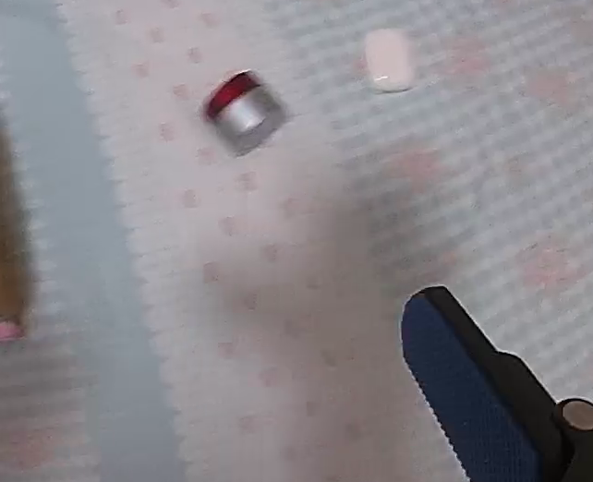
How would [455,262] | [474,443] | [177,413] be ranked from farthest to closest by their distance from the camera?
[455,262] > [177,413] > [474,443]

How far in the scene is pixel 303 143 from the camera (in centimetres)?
45.3

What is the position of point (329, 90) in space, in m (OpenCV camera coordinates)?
(0.030, -0.124, 0.462)

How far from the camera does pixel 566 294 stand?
1.432 ft

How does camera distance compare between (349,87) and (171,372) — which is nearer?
(171,372)

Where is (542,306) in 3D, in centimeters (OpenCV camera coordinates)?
(20.4, 6.0, 43.3)

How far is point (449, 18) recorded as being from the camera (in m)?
0.48

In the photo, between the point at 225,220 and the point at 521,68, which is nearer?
the point at 225,220

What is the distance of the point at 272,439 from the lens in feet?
1.32

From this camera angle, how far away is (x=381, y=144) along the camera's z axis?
455mm

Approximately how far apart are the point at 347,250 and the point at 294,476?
0.18 meters

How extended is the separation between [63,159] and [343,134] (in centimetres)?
23.3

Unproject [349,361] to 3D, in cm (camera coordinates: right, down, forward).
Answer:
(4.2, 9.1, 42.0)

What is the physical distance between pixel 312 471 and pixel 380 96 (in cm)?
30.2

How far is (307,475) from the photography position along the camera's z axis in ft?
1.31

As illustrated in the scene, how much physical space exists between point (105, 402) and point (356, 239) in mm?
226

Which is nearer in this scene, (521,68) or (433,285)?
(433,285)

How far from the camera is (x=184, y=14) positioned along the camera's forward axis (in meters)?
0.47

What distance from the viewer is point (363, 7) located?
18.85 inches

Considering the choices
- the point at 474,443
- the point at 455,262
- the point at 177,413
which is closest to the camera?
the point at 474,443

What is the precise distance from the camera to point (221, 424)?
15.87 inches

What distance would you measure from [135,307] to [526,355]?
312 millimetres

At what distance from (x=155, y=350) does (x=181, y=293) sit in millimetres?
48
